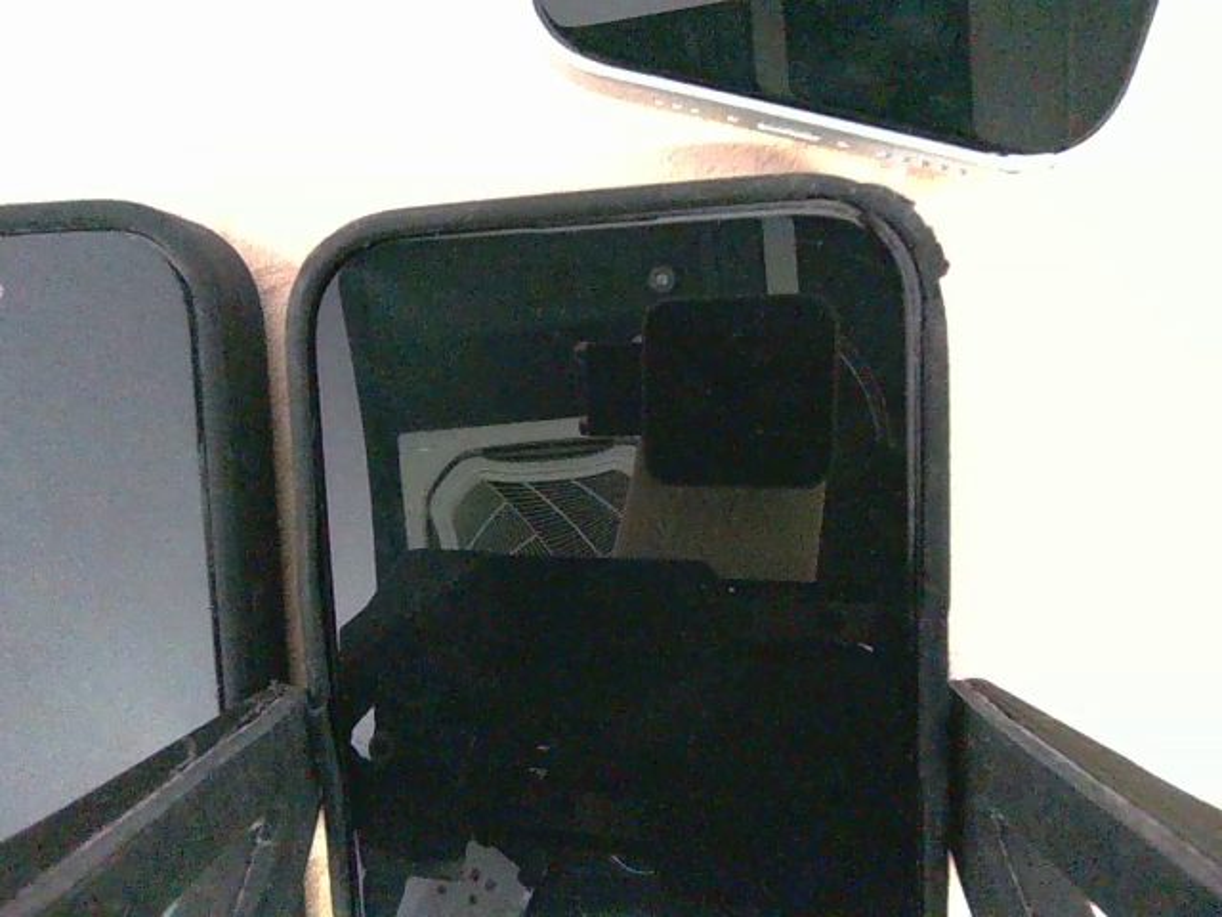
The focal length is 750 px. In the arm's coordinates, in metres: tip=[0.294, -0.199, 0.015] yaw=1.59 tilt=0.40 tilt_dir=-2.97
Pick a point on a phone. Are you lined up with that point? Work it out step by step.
Phone: at (905, 81)
Spot straight below the gripper: (623, 725)
Offset right in the picture ≈ 0.033 m
Offset up in the picture ≈ 0.077 m
Picture right, in the arm's axes = (cos(yaw), sin(yaw)) = (cos(1.59), sin(1.59)) = (-0.019, 1.000)
Picture up, in the arm's axes = (-sin(yaw), cos(yaw)) = (-1.000, -0.019)
Move = offset right · picture right + offset up · picture up = 0.033 · (-0.019, 1.000) + 0.077 · (-1.000, -0.019) = (-0.078, 0.032) m
New position = tip + move = (0.294, -0.199) + (-0.078, 0.032) = (0.216, -0.167) m
Length of the move = √((-0.078)² + 0.032²) = 0.084 m
Lined up (within 0.02 m)? 0.084 ≥ 0.02, so no
